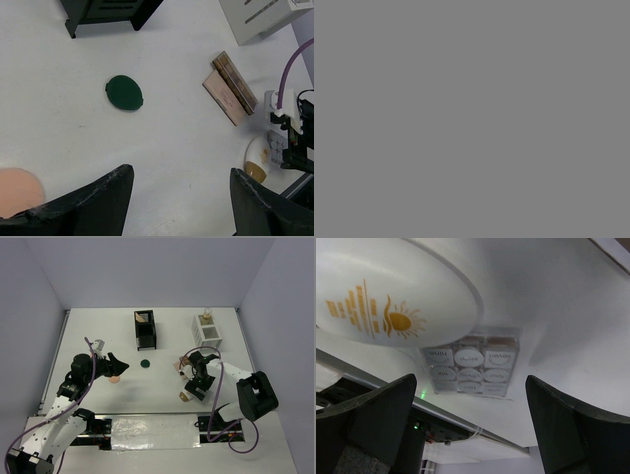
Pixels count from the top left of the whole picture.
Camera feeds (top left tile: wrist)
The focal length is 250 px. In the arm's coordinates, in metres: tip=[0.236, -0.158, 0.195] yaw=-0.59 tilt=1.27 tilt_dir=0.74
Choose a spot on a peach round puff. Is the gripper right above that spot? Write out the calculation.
Peach round puff: at (11, 189)
Where the gripper would land: (91, 195)
Offset right in the image ≈ -0.078 m
Offset up in the image ≈ 0.000 m
Image right, in the arm's axes = (cos(yaw), sin(yaw)) = (cos(-0.59), sin(-0.59)) = (0.831, -0.556)
Image up, in the arm's axes = (-sin(yaw), cos(yaw)) = (0.556, 0.831)
Move = offset right · image right + offset up · image up = -0.078 · (0.831, -0.556) + 0.000 · (0.556, 0.831) = (-0.065, 0.043) m
Goal = tip + move = (0.236, -0.158) + (-0.065, 0.043) = (0.171, -0.115) m
Length of the move = √((-0.065)² + 0.043²) = 0.078 m
Lined up (within 0.02 m)? 0.078 ≥ 0.02, so no
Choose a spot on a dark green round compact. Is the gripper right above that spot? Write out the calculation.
Dark green round compact: at (125, 93)
Where the gripper would land: (91, 195)
Offset right in the image ≈ 0.026 m
Offset up in the image ≈ 0.141 m
Image right, in the arm's axes = (cos(yaw), sin(yaw)) = (cos(-0.59), sin(-0.59)) = (0.831, -0.556)
Image up, in the arm's axes = (-sin(yaw), cos(yaw)) = (0.556, 0.831)
Move = offset right · image right + offset up · image up = 0.026 · (0.831, -0.556) + 0.141 · (0.556, 0.831) = (0.100, 0.103) m
Goal = tip + move = (0.236, -0.158) + (0.100, 0.103) = (0.336, -0.055) m
Length of the move = √(0.100² + 0.103²) = 0.144 m
Lined up (within 0.02 m)? 0.144 ≥ 0.02, so no
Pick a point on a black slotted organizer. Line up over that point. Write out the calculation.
Black slotted organizer: at (108, 7)
Where the gripper would land: (91, 195)
Offset right in the image ≈ -0.023 m, after correcting for the viewing angle (in raw pixels, the point is right of the landing spot)
Offset up in the image ≈ 0.223 m
Image right, in the arm's axes = (cos(yaw), sin(yaw)) = (cos(-0.59), sin(-0.59)) = (0.831, -0.556)
Image up, in the arm's axes = (-sin(yaw), cos(yaw)) = (0.556, 0.831)
Move = offset right · image right + offset up · image up = -0.023 · (0.831, -0.556) + 0.223 · (0.556, 0.831) = (0.105, 0.198) m
Goal = tip + move = (0.236, -0.158) + (0.105, 0.198) = (0.341, 0.040) m
Length of the move = √(0.105² + 0.198²) = 0.224 m
Already lined up (within 0.02 m)? 0.224 ≥ 0.02, so no
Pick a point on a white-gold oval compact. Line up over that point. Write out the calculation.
White-gold oval compact: at (256, 161)
Where the gripper would land: (91, 195)
Offset right in the image ≈ 0.283 m
Offset up in the image ≈ 0.080 m
Image right, in the arm's axes = (cos(yaw), sin(yaw)) = (cos(-0.59), sin(-0.59)) = (0.831, -0.556)
Image up, in the arm's axes = (-sin(yaw), cos(yaw)) = (0.556, 0.831)
Move = offset right · image right + offset up · image up = 0.283 · (0.831, -0.556) + 0.080 · (0.556, 0.831) = (0.280, -0.091) m
Goal = tip + move = (0.236, -0.158) + (0.280, -0.091) = (0.516, -0.249) m
Length of the move = √(0.280² + (-0.091)²) = 0.294 m
Already lined up (within 0.02 m)? 0.294 ≥ 0.02, so no
